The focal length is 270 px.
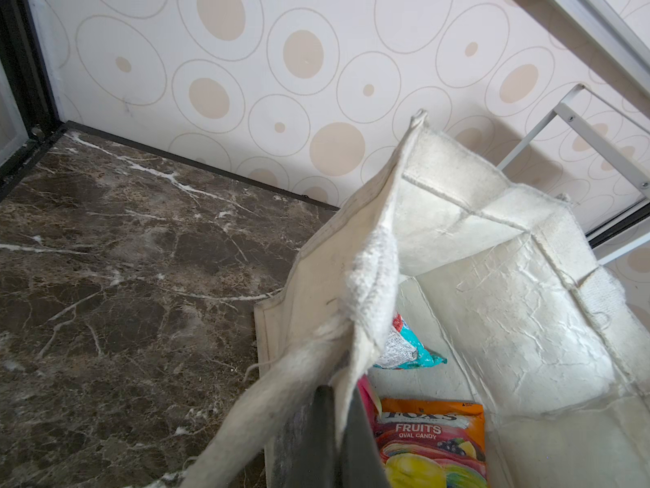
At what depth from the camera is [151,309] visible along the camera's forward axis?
0.317m

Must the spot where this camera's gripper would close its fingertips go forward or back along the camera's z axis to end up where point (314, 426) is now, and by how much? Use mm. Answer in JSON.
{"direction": "back", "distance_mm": 21}

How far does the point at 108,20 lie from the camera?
356mm

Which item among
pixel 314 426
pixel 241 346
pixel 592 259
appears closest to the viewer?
pixel 314 426

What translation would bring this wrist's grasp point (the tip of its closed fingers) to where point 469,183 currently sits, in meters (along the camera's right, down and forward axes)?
(0.086, -0.086, 0.070)

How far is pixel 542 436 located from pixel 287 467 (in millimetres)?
228

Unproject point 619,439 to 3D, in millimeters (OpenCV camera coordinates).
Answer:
(224, 139, 195)

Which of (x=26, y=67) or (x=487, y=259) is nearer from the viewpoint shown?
(x=487, y=259)

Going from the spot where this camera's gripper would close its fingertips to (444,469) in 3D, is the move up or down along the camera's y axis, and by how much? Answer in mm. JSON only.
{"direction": "down", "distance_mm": 129}

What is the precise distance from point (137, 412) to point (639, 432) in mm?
416

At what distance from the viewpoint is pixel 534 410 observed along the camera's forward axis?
24.4 cm

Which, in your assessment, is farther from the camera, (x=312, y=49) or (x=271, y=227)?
(x=271, y=227)

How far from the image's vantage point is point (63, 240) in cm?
32.1

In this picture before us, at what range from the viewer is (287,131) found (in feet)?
1.574

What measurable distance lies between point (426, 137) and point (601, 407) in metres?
0.259

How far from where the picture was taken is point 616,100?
464 millimetres

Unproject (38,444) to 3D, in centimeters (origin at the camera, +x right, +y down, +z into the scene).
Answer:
(-23.0, 15.1, 22.7)

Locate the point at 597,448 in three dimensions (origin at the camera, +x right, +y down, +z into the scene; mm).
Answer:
(211, 148, 200)

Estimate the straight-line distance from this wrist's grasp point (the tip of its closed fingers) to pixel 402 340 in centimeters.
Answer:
19.8

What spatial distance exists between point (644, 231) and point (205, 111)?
564 mm

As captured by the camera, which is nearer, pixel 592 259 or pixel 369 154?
pixel 592 259

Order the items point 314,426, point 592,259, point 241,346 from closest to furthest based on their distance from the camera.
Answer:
point 314,426 < point 592,259 < point 241,346

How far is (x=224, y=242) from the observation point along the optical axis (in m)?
0.408

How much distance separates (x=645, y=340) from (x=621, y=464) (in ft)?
0.287

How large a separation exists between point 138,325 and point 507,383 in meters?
0.387

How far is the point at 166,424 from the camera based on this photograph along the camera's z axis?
0.265m

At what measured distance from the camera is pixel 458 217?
0.632 feet
